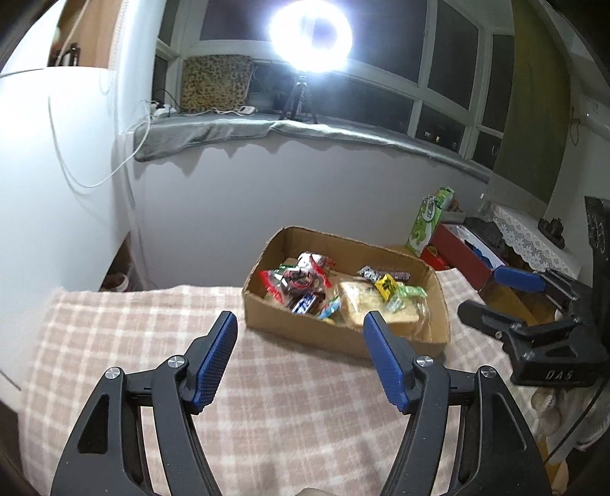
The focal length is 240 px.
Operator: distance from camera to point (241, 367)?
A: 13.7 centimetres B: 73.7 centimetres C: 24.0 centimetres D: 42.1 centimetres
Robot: C
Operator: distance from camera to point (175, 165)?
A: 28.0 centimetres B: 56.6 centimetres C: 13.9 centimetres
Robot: B
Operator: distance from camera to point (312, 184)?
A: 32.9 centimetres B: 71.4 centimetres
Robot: B
